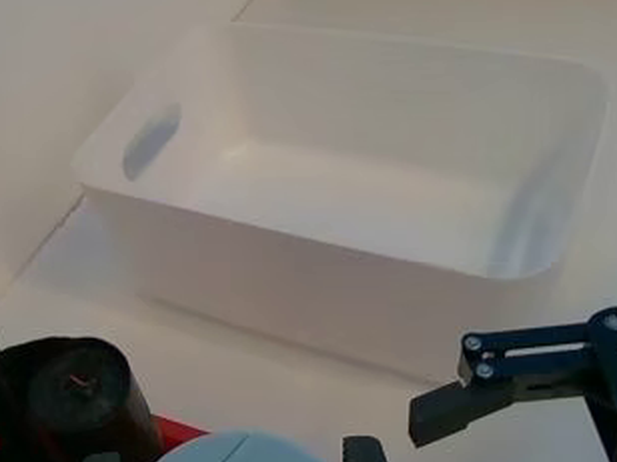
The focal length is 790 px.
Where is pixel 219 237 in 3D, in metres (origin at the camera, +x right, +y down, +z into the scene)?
(-0.053, 0.003, 0.457)

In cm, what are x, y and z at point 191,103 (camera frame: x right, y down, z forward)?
(-9.1, -9.9, 60.1)

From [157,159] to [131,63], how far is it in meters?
0.141

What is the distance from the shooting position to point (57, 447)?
30.2 cm

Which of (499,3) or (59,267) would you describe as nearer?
(59,267)

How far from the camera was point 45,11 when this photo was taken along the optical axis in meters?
0.559

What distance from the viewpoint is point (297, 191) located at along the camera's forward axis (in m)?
0.621

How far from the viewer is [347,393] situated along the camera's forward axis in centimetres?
48.4

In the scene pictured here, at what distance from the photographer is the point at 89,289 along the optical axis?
0.566m

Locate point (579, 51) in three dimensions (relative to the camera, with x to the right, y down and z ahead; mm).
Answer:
(232, -157, 716)

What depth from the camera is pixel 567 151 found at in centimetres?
54.6

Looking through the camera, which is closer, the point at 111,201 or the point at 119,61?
the point at 111,201

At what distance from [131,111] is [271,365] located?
7.85 inches

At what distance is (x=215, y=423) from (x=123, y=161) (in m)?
0.190

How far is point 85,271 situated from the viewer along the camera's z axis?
580 millimetres

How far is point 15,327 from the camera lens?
0.553 meters

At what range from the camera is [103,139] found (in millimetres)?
518

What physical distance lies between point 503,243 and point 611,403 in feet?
1.093

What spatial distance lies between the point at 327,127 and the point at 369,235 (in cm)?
9.6

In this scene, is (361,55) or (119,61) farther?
(119,61)

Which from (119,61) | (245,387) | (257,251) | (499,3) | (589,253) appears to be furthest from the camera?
(499,3)

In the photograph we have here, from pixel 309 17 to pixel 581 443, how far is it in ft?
1.656

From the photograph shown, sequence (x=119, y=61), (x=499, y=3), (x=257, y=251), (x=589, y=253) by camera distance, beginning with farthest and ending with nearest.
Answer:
(x=499, y=3), (x=119, y=61), (x=589, y=253), (x=257, y=251)
